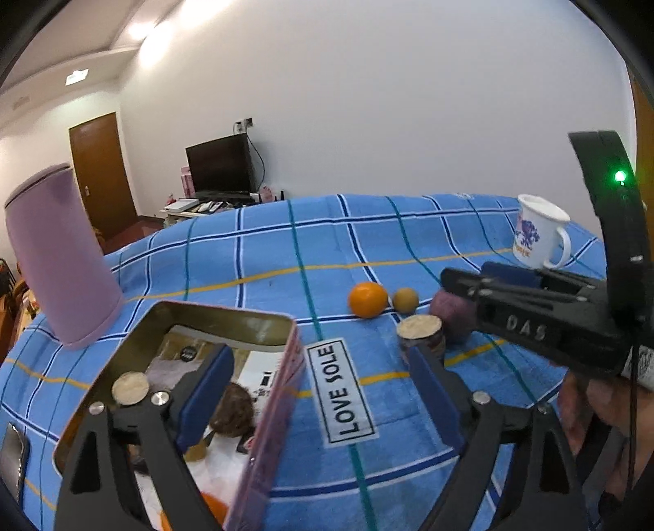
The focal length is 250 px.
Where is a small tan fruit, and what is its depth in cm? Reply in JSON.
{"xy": [406, 300], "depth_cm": 23.5}
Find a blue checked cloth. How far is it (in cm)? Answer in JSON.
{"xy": [286, 245], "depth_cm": 32.8}
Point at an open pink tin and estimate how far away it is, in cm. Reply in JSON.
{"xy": [282, 388], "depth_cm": 14.2}
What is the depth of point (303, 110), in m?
1.269
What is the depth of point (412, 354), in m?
0.108
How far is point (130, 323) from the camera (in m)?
0.248
